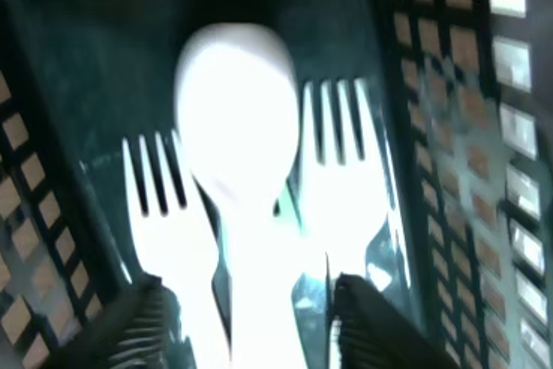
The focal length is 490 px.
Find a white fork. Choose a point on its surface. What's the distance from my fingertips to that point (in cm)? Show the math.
Where the fingertips would meet: at (238, 300), depth ≈ 9.5 cm
White fork: at (345, 195), depth ≈ 15.3 cm
Forward = object depth - fingertip depth = 15.3 - 9.5 = 5.8 cm
Right of the fingertips ≈ 3.3 cm
Down from the fingertips ≈ -1.3 cm
Straight-line distance = √(forward² + right² + down²) = √(5.8² + 3.3² + (-1.3)²) = 6.8 cm
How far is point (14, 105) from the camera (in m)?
0.129
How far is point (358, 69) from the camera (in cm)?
14.4
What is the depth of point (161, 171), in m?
0.149
